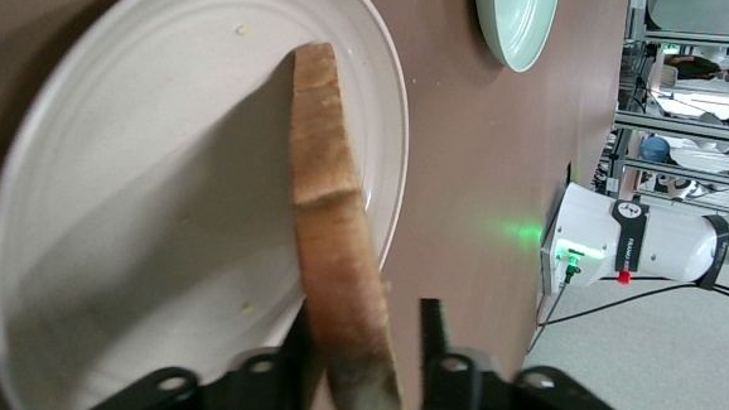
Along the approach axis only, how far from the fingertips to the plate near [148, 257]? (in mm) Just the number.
10
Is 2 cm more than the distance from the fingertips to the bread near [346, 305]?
Nope.
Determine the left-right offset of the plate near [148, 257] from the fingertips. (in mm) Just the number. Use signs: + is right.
-80
